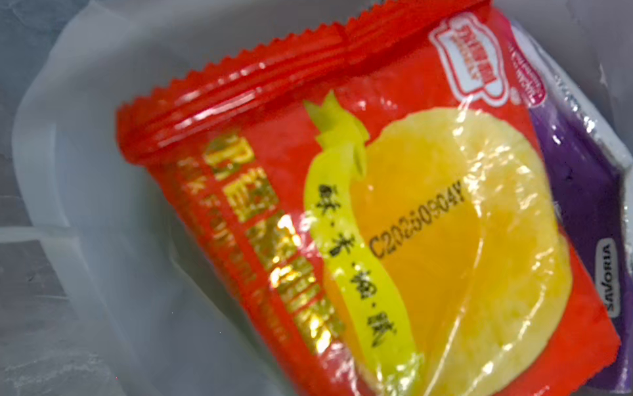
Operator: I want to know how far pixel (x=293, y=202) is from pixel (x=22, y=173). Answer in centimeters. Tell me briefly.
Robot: Best guess: 9.7 cm.
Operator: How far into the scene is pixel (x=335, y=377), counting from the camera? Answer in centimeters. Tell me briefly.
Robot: Pixel (x=335, y=377) sits about 8.2 cm away.
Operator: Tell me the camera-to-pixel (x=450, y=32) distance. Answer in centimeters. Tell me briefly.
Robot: Roughly 9.3 cm from the viewpoint.
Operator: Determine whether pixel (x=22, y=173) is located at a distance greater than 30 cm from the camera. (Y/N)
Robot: N
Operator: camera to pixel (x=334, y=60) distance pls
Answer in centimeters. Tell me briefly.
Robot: That's 8.9 cm.
